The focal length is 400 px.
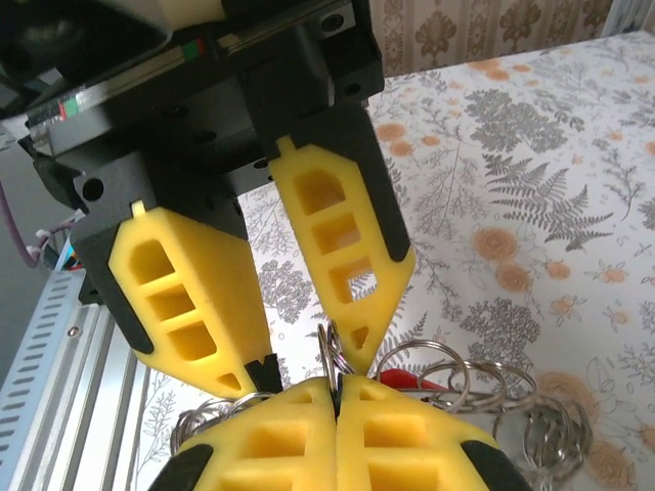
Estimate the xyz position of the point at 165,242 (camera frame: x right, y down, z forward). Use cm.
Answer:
(-4.1, -0.1, 9.9)

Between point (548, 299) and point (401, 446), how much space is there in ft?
1.009

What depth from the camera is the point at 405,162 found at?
0.471 metres

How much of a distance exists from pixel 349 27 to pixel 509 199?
0.355m

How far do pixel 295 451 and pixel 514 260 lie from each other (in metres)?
0.336

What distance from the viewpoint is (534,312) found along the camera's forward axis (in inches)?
12.71

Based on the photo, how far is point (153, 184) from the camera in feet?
0.325

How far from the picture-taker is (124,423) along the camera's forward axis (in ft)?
1.006

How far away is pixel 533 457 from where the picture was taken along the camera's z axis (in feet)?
0.828

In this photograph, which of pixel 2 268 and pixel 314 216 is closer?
pixel 314 216

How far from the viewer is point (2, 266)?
442 mm

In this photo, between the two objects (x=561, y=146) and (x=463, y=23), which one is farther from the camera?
(x=463, y=23)

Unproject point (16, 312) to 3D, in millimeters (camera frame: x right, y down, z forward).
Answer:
(-313, 67, 394)

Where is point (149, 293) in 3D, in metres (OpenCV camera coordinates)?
(-0.046, 0.012, 0.101)

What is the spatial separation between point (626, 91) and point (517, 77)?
0.443 feet

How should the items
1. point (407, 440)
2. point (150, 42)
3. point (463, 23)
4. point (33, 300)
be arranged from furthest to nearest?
point (463, 23) > point (33, 300) > point (150, 42) > point (407, 440)

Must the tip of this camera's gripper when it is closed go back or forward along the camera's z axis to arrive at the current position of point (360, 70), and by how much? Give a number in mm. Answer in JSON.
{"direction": "forward", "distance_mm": 20}

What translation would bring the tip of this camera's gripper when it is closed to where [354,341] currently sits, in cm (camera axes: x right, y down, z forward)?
(0.5, -1.1, 1.0)

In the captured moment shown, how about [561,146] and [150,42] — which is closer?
[150,42]

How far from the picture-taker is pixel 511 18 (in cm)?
65.2

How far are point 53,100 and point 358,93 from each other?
8.2 cm

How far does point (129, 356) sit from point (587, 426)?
357mm

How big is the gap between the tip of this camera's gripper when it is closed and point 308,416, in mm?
23

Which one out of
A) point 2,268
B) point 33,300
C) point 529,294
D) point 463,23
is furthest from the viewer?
point 463,23

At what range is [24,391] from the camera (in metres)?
0.335

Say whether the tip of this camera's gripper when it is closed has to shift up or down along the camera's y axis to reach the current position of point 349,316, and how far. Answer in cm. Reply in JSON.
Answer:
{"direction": "up", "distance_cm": 1.8}

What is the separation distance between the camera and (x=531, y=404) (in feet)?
0.865
